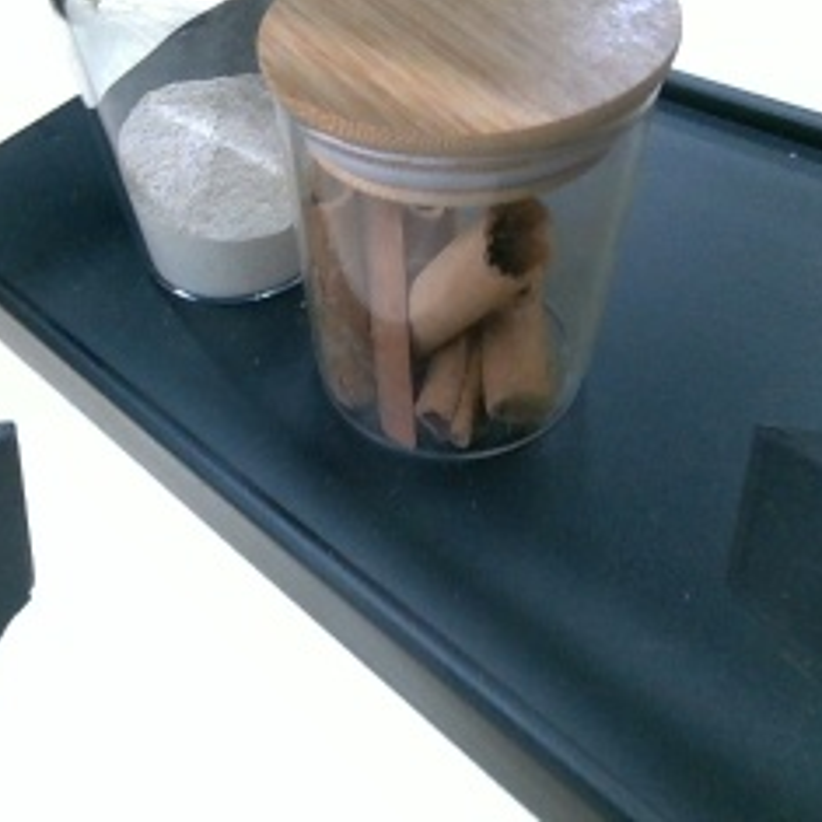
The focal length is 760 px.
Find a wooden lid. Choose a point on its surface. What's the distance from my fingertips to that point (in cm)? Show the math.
Where the fingertips would meet: at (370, 445), depth ≈ 11.2 cm
Wooden lid: at (421, 68), depth ≈ 11.6 cm
Forward = object depth - fingertip depth = 11.6 - 11.2 = 0.4 cm
Right of the fingertips ≈ 0.8 cm
Down from the fingertips ≈ -5.8 cm
Distance = √(forward² + right² + down²) = √(0.4² + 0.8² + (-5.8)²) = 5.9 cm
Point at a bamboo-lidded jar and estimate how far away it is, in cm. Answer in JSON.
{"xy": [463, 92], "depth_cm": 11.1}
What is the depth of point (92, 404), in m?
0.209
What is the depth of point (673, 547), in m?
0.152
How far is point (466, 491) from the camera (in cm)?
16.6
